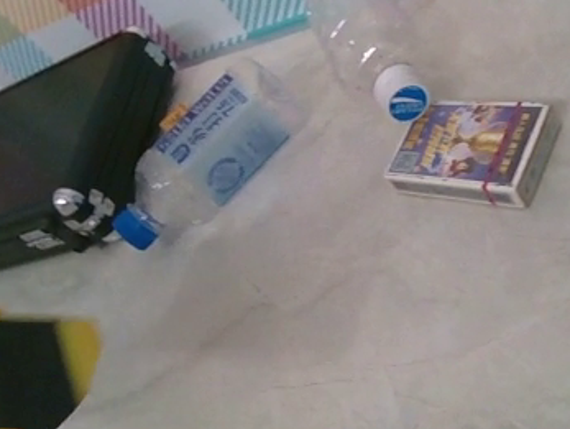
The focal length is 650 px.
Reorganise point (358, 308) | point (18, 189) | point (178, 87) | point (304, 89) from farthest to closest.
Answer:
point (178, 87) > point (18, 189) > point (304, 89) > point (358, 308)

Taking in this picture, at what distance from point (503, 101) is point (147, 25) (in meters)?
0.420

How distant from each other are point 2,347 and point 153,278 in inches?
10.30

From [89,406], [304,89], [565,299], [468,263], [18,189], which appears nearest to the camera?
[565,299]

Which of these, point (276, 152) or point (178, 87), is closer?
point (276, 152)

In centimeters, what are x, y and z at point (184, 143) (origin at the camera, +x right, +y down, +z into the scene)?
(-7.0, -5.0, 46.4)

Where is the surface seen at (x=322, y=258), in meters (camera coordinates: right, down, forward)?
(0.024, 0.028, 0.407)

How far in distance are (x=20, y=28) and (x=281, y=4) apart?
0.324 meters

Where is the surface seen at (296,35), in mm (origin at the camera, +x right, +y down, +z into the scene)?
(11, -157, 569)

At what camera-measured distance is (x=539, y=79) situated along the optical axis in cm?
38.3

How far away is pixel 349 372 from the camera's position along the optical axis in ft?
1.144

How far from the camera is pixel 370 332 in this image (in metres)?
0.354

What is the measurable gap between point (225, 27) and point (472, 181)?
1.253ft

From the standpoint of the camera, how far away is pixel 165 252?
1.661 ft

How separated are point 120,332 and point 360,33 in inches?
10.74

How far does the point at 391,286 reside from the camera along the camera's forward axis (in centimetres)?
36.3

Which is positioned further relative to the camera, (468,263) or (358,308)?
(358,308)

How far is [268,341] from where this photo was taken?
0.395 metres

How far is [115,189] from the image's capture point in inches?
21.34

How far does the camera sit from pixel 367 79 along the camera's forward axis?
40.8cm

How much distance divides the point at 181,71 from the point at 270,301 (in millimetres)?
326

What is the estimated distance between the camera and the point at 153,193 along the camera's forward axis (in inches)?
18.64
